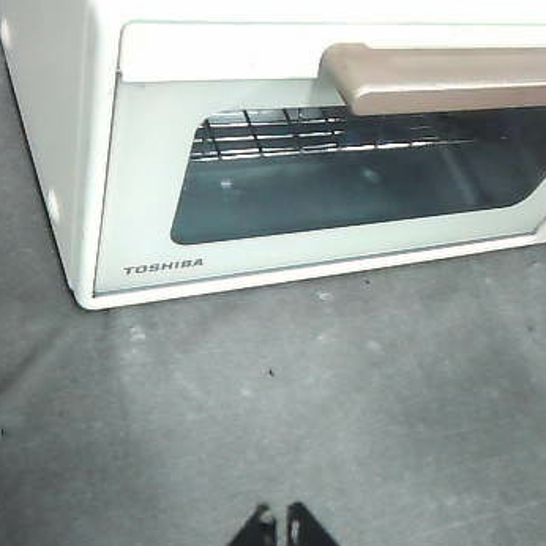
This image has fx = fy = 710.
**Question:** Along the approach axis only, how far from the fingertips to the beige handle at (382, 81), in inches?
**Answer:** About 6.4 inches.

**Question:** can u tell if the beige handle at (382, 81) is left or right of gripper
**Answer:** Pretty sure it's right.

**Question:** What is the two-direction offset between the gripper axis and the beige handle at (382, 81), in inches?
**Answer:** It's 1.4 inches right and 2.9 inches up in the gripper's frame.

